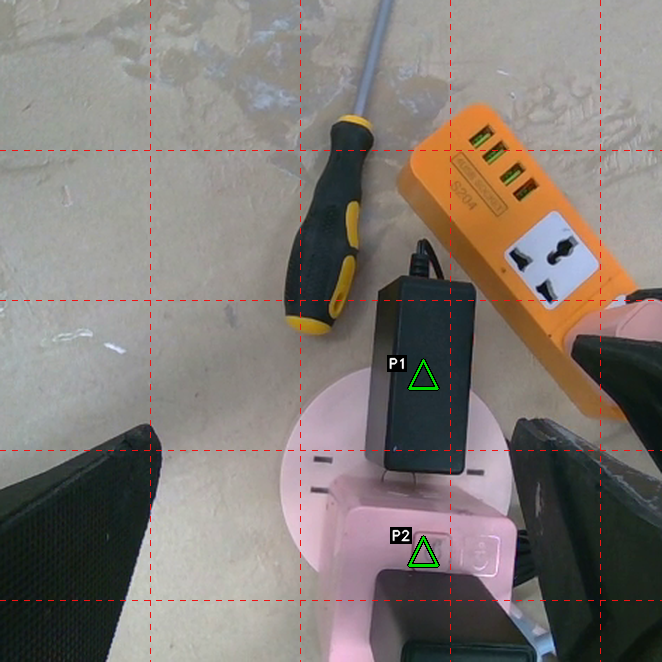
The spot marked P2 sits 7.0 cm from the gripper's fingertips.
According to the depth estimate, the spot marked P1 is 21.6 cm from the camera.
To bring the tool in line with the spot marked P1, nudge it right.
